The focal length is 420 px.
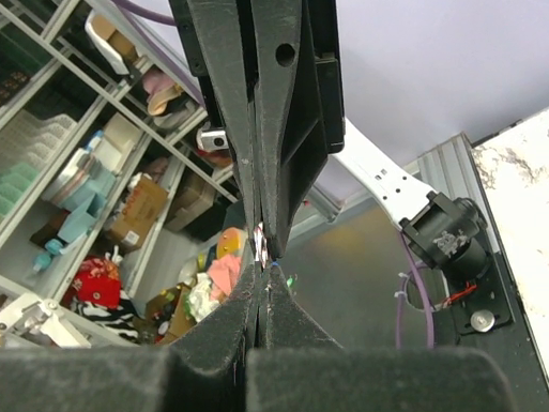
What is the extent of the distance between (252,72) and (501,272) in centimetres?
51.1

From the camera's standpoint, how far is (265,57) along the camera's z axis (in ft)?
0.57

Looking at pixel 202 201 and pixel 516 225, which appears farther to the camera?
pixel 202 201

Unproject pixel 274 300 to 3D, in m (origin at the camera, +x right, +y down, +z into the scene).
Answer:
(0.000, 0.024, 0.105)

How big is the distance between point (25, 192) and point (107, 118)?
865 mm

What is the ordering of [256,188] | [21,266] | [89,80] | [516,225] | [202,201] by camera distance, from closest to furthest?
[256,188] → [516,225] → [21,266] → [89,80] → [202,201]

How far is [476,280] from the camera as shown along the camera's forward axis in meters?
0.57

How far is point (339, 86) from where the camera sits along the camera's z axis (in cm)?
20.7

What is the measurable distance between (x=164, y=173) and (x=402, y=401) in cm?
302.6

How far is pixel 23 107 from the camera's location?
2208mm

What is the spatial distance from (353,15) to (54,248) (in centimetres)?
206.8

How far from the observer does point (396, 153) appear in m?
0.83

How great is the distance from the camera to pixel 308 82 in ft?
0.65

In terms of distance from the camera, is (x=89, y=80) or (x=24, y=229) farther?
(x=89, y=80)

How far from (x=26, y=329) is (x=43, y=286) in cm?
132.5

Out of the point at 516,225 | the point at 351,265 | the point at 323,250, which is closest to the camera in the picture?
the point at 516,225

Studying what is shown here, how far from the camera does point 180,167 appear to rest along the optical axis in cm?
285.8

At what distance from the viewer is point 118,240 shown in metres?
2.26

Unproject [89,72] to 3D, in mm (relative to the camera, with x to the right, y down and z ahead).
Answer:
(-1102, -796, 2524)

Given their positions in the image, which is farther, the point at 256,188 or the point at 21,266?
the point at 21,266

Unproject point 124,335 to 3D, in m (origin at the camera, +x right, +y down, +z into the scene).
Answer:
(-0.715, 0.619, 1.996)

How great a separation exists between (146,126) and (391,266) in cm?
224.5

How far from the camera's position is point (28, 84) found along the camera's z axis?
7.552 ft
